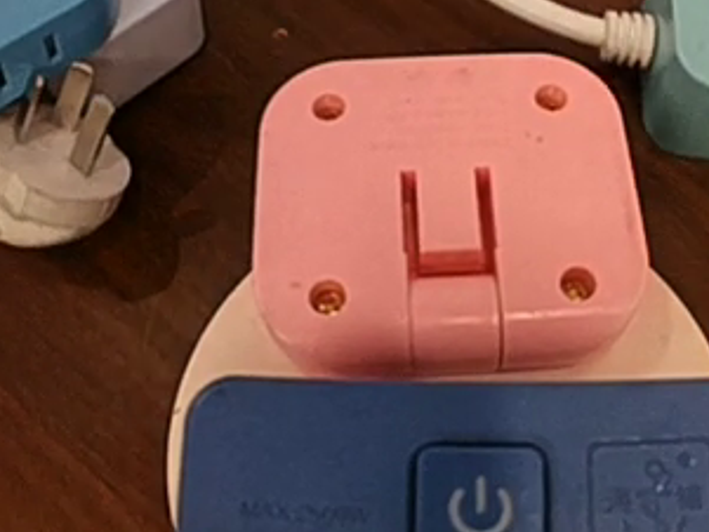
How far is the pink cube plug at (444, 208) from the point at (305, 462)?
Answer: About 2.6 in.
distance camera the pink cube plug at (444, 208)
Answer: About 5.1 in.
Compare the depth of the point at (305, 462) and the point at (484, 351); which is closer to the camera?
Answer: The point at (305, 462).
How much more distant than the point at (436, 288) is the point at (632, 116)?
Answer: About 2.3 in.
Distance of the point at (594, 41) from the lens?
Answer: About 7.1 in.
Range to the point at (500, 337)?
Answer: About 4.8 in.
